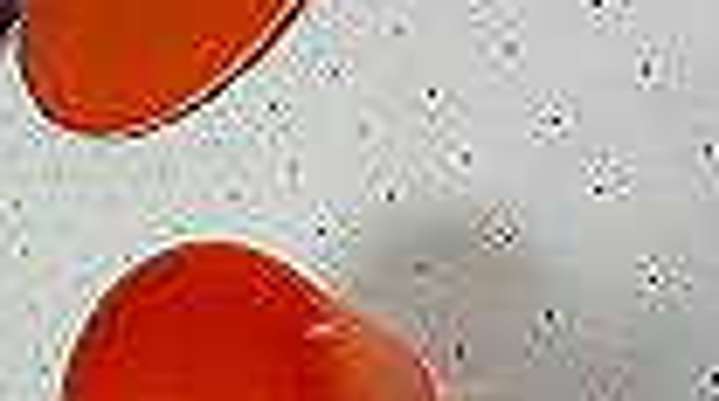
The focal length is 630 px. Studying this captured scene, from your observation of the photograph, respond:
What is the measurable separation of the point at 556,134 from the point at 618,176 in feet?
0.066

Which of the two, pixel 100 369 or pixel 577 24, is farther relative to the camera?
pixel 577 24

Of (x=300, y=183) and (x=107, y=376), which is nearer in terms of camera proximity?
(x=107, y=376)

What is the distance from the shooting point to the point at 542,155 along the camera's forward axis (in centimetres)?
18.8

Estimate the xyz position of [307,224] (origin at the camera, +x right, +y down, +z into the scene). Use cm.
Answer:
(-1.8, 0.8, 21.1)

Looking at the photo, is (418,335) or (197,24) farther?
(197,24)

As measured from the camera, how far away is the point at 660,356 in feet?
0.541

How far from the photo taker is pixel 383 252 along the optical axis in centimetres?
19.9

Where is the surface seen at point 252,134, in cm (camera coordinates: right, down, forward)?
(-4.0, -2.5, 22.9)

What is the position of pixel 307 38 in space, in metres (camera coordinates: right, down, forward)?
(-0.020, -0.061, 0.231)

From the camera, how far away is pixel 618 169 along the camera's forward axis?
7.06 inches

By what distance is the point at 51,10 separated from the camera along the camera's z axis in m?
0.282

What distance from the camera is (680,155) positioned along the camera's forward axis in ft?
0.573

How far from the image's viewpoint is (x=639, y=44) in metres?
0.186

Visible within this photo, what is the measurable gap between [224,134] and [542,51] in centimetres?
11.4

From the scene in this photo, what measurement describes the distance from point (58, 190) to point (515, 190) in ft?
0.631

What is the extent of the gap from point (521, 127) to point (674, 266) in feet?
0.178

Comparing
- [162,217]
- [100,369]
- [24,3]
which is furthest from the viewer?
[24,3]

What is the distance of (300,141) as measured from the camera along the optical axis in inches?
8.68

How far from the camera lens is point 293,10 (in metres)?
0.236

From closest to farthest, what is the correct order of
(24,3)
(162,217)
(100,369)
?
1. (100,369)
2. (162,217)
3. (24,3)

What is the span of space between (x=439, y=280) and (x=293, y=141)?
7.2cm

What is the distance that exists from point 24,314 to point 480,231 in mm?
193
